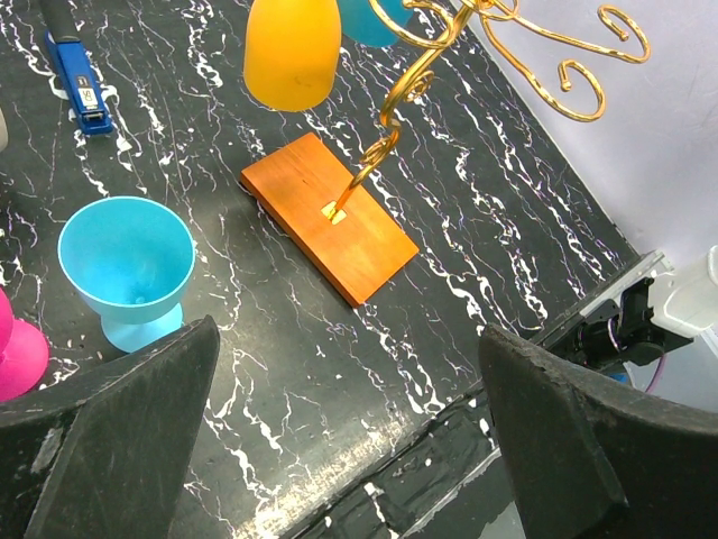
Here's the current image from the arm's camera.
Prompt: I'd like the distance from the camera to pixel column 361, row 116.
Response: Maybe 64.8 centimeters.

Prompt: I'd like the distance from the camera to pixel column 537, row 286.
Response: Maybe 64.8 centimeters.

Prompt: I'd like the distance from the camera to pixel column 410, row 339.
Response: Maybe 53.7 centimeters.

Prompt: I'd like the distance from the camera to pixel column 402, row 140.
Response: Maybe 65.8 centimeters.

